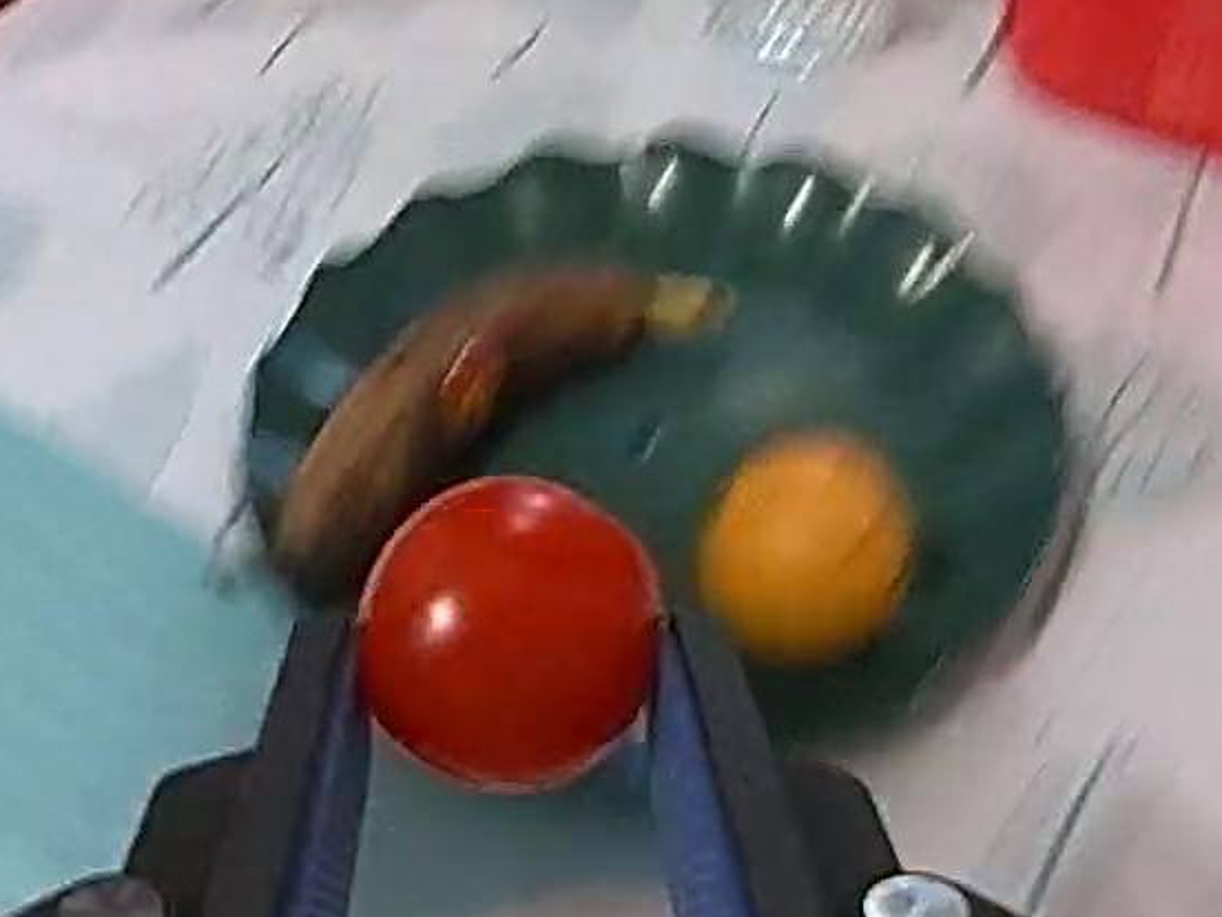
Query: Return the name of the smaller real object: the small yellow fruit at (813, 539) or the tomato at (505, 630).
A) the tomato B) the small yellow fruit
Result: A)
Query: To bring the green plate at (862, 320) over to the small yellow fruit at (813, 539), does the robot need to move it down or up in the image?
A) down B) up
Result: A)
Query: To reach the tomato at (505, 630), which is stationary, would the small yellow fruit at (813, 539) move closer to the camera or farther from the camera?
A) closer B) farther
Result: A)
